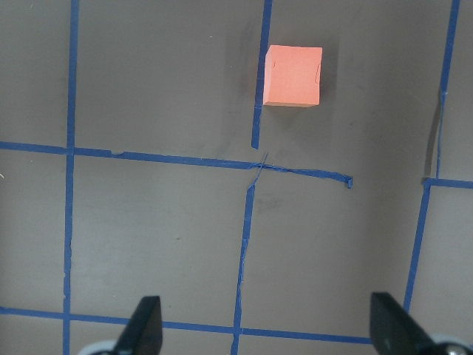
the orange block near 291,66 distance from viewpoint (centimetres): 38.3
lateral correction for the orange block near 291,66 (centimetres; use signs: + is left): -4.6
Own-frame vertical TCP shift toward the orange block near 291,66: up
